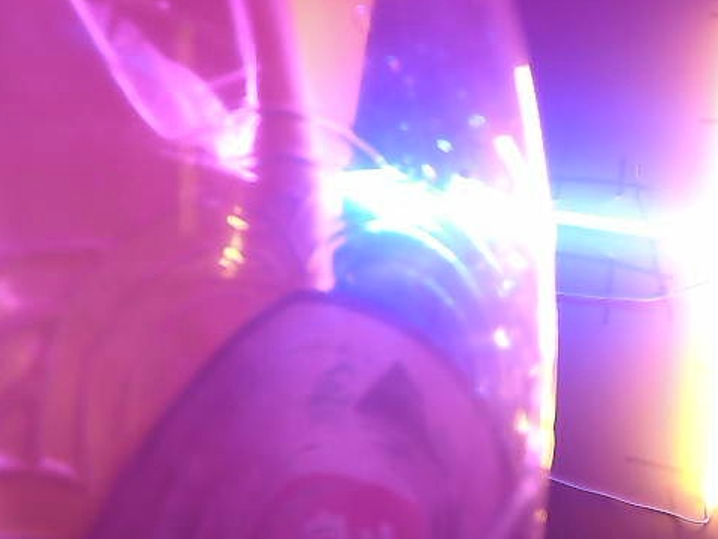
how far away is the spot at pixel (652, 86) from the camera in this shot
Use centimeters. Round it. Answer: 162
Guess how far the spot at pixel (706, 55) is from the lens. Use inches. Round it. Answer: 63
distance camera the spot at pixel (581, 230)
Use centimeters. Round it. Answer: 165
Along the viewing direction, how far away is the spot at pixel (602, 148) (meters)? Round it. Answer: 1.64
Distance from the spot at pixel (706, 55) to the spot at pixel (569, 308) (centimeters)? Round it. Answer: 68
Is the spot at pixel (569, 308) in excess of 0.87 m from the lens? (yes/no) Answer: yes
